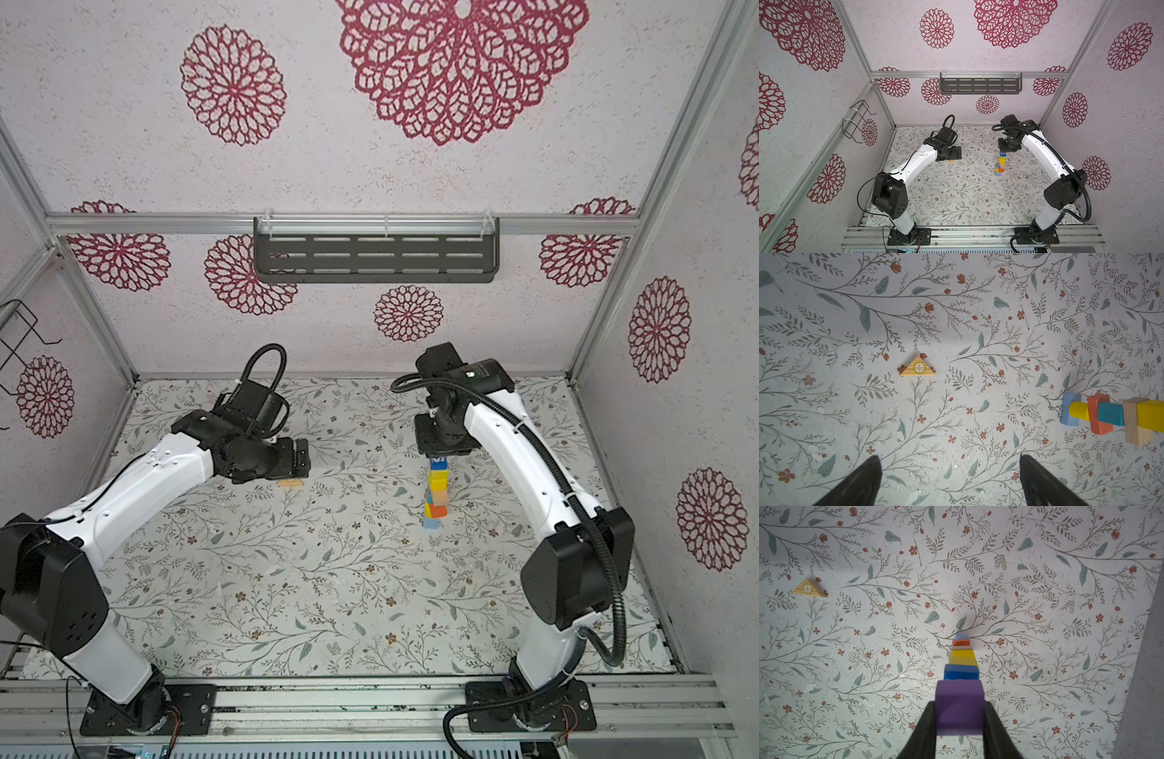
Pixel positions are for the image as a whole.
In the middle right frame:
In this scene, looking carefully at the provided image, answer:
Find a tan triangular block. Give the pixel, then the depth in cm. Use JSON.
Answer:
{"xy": [917, 367], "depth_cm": 22.3}

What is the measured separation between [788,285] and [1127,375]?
2.159ft

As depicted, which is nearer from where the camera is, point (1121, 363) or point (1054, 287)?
point (1054, 287)

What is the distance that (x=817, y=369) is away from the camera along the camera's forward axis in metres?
0.198

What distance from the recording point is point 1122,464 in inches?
14.55

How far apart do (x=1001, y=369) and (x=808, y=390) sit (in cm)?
30.3

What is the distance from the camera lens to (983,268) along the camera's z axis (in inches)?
10.49

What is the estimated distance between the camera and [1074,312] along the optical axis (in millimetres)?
324

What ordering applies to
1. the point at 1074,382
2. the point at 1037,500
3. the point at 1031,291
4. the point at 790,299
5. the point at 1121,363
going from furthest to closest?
the point at 1121,363
the point at 1074,382
the point at 1031,291
the point at 790,299
the point at 1037,500

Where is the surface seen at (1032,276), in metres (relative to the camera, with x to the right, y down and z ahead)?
(0.135, -0.186, 0.294)

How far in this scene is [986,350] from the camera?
10.64 inches

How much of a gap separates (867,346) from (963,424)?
0.195 meters

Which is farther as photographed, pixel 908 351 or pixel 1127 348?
pixel 1127 348

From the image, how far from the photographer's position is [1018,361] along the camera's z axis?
0.289 m

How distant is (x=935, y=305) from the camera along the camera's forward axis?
9.58 inches

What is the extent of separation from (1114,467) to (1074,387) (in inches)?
8.32

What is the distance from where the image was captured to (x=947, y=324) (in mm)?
250

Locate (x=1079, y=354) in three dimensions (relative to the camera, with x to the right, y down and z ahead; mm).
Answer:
(248, -49, 329)
